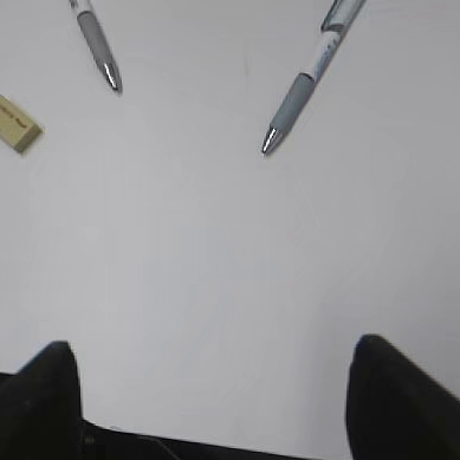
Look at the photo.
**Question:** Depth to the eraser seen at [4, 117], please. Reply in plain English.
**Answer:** The camera's distance to the eraser seen at [4, 117] comes out to 36.4 centimetres.

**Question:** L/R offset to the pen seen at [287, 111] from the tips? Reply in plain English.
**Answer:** The left-right offset of the pen seen at [287, 111] with respect to the end effector is 4.9 centimetres right.

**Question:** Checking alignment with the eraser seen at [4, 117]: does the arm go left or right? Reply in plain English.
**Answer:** The eraser seen at [4, 117] lies to the gripper's left.

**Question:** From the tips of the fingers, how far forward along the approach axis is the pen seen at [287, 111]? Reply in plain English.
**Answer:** Ignoring sideways offset, the pen seen at [287, 111] is ahead of the fingertips along the gripper's pointing direction by 26.0 centimetres.

